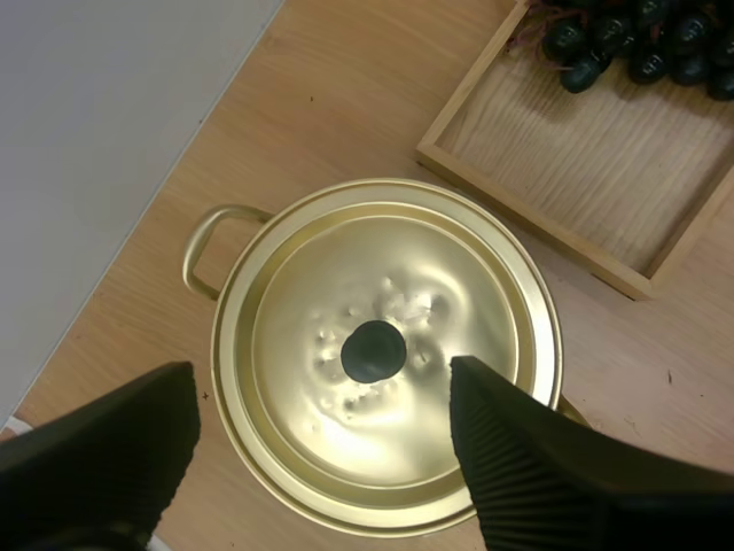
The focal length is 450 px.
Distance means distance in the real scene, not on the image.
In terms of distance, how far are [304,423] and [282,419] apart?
0.039 feet

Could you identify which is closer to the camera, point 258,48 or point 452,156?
point 452,156

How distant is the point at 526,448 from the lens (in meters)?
0.072

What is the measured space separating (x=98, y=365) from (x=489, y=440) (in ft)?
1.053

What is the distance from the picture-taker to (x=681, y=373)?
0.260 m

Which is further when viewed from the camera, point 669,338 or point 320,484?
point 669,338

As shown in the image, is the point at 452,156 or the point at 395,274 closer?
the point at 395,274

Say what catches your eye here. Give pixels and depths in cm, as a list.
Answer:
- knob [374,350]: 19.1 cm
- lid [436,378]: 21.1 cm

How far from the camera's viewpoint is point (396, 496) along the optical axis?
0.701 feet

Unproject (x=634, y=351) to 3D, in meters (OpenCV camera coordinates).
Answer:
(0.156, 0.047, 0.266)

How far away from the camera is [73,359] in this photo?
12.70 inches

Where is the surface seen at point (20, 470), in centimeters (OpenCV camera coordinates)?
(-5.0, 2.7, 6.2)

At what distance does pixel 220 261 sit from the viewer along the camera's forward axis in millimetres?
311

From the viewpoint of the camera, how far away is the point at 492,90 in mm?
281

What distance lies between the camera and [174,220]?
318mm

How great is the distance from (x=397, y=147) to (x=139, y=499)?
0.253 m

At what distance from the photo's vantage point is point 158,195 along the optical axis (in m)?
0.321

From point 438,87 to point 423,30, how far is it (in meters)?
0.043
